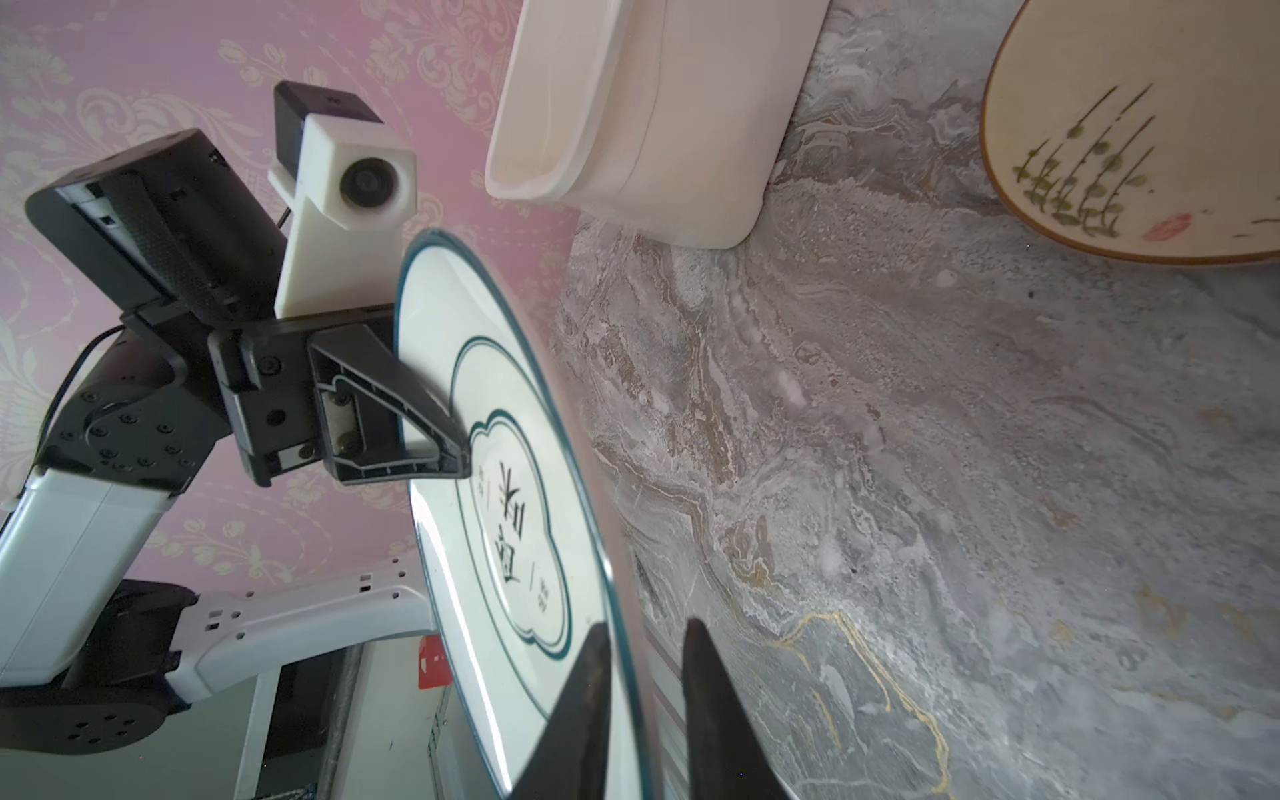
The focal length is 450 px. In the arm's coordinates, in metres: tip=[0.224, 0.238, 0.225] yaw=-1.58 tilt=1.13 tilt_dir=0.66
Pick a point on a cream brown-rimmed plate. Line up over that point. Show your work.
Cream brown-rimmed plate: at (1131, 107)
Where the gripper would land: (996, 599)
Offset right in the picture: about 0.096 m
Offset up in the picture: about 0.201 m
Picture right, in the arm's axes = (cos(yaw), sin(yaw)) = (cos(-1.58), sin(-1.58)) = (-0.009, -1.000)
Picture up, in the arm's axes = (-sin(yaw), cos(yaw)) = (1.000, -0.009)
Move = offset right * picture right + offset up * picture up = 0.096 * (-0.009, -1.000) + 0.201 * (1.000, -0.009) = (0.200, -0.098) m
Target = tip + move = (0.224, 0.238) + (0.200, -0.098) = (0.424, 0.140) m
Length of the move = sqrt(0.200^2 + (-0.098)^2) = 0.223 m
Lined up to begin with (within 0.02 m)? 0.223 >= 0.02, so no
